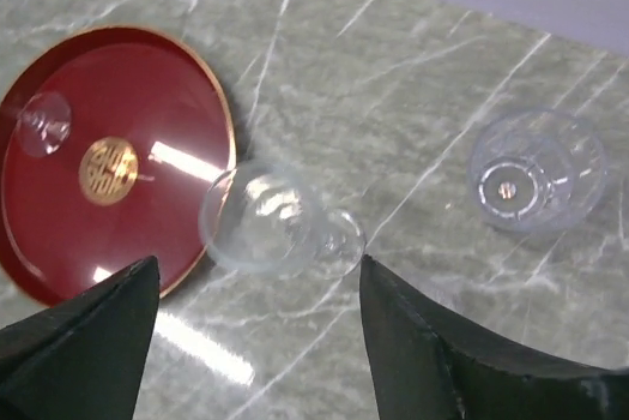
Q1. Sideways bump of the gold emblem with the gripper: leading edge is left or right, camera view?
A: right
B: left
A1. B

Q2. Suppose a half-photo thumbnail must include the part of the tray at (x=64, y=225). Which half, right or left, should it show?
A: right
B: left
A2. B

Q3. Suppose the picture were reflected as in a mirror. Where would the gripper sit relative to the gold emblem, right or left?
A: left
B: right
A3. A

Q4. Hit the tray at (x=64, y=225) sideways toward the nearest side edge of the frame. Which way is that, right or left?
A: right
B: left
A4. B

